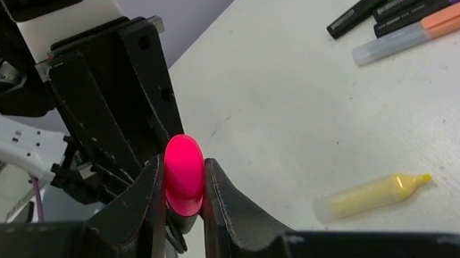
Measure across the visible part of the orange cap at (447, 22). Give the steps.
Actual size ≈ 2.3 cm
Edge pixels: (442, 10), (452, 31)
Size in pixels = √((452 - 442)² + (31 - 10)²) = 23 px
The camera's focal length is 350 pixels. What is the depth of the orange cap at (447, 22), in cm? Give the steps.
Depth = focal length · actual size / size in pixels = 350 · 2.3 / 23 = 35.0 cm
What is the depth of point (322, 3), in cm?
50.4
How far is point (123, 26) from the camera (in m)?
0.199
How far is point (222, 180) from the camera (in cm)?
11.0
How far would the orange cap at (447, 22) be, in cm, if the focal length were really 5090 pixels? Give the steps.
Depth = focal length · actual size / size in pixels = 5090 · 2.3 / 23 = 509.0 cm
